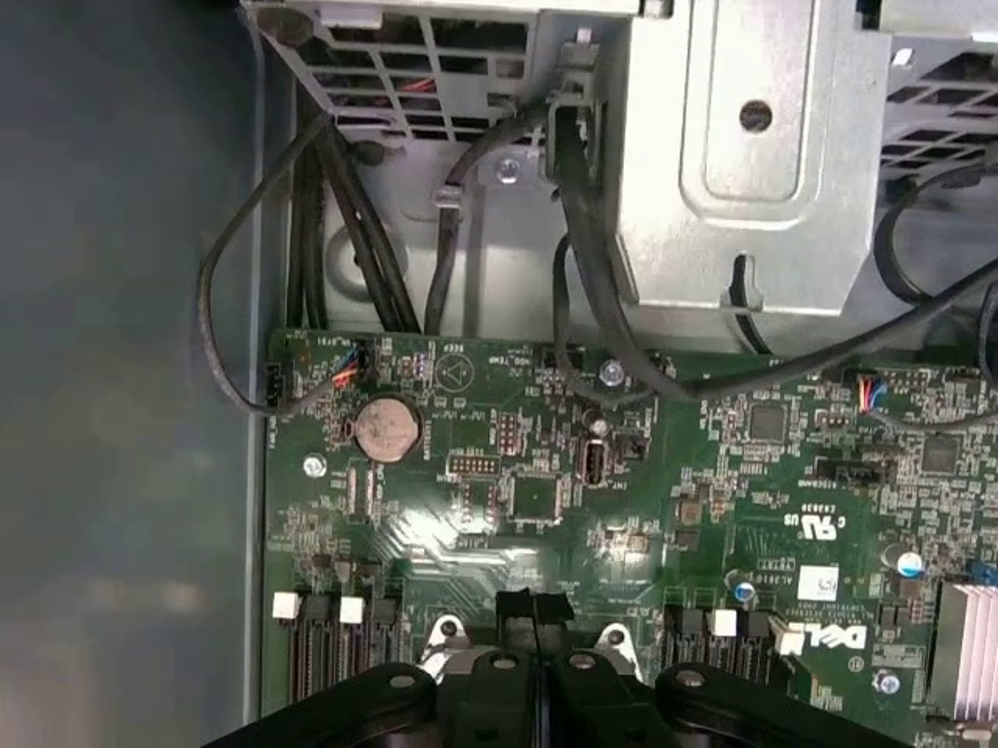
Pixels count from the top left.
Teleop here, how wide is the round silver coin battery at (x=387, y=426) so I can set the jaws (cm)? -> Around 2.1 cm, I'd say.
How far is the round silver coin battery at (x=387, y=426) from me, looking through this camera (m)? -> 0.198 m, roughly.
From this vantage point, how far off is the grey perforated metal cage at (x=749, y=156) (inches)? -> The camera is 4.5 in from the grey perforated metal cage at (x=749, y=156).
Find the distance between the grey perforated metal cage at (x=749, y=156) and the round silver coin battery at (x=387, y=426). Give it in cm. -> Straight line: 13.0 cm.
